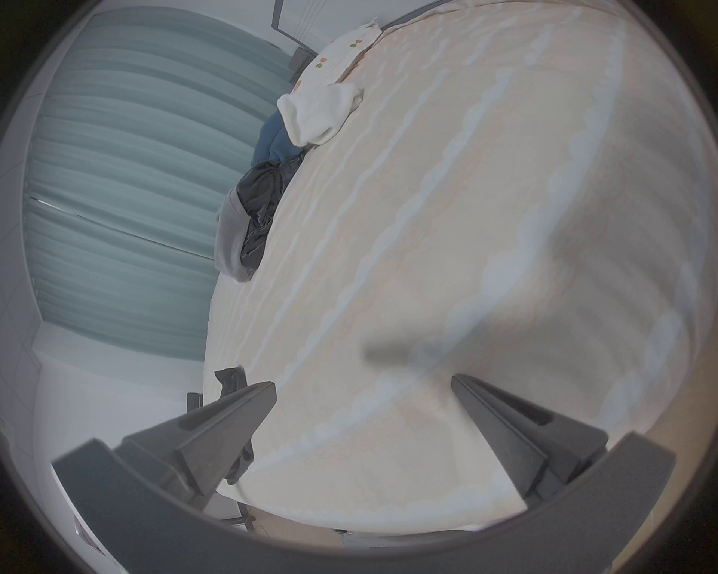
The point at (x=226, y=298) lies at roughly 27in from the camera.
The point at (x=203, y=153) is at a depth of 37in.
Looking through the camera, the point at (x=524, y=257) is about 3in away.
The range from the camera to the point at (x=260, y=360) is 10in.
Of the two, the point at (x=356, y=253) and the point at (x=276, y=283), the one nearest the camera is the point at (x=356, y=253).
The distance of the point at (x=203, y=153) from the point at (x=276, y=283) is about 58in.
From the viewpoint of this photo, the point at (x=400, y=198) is 5in away.
